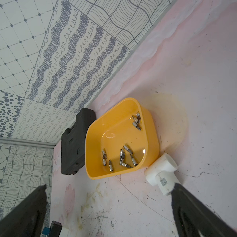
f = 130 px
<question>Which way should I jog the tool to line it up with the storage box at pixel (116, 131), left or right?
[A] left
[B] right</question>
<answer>B</answer>
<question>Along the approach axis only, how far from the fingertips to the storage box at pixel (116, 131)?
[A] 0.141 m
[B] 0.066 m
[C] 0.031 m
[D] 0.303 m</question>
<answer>D</answer>
